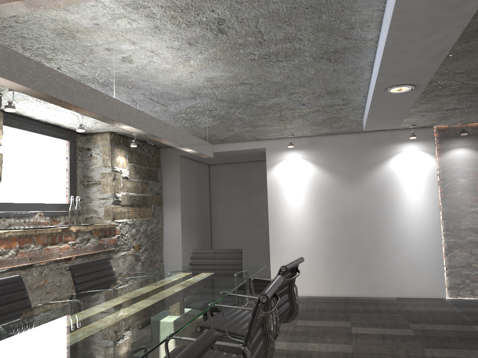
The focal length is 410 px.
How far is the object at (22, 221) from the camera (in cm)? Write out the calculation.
Edges: (10, 221), (35, 220)
Real size ≈ 21.6 cm
Apparent size = √((35 − 10)² + (221 − 220)²) = 25 px
Depth = focal length × real size / apparent size = 410 × 21.6 / 25 = 354.2 cm
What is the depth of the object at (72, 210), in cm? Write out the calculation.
Edges: (72, 195), (72, 225)
Real size ≈ 30.0 cm
Apparent size = 225 − 195 = 30 px
Depth = focal length × real size / apparent size = 410 × 30.0 / 30 = 410.0 cm
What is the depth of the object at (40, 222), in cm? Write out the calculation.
Edges: (28, 222), (50, 221)
Real size ≈ 20.1 cm
Apparent size = √((50 − 28)² + (222 − 221)²) = 22 px
Depth = focal length × real size / apparent size = 410 × 20.1 / 22 = 374.6 cm
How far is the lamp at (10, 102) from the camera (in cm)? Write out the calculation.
Edges: (12, 91), (11, 112)
Real size ≈ 16.4 cm
Apparent size = √((12 − 11)² + (112 − 91)²) = 21 px
Depth = focal length × real size / apparent size = 410 × 16.4 / 21 = 320.2 cm
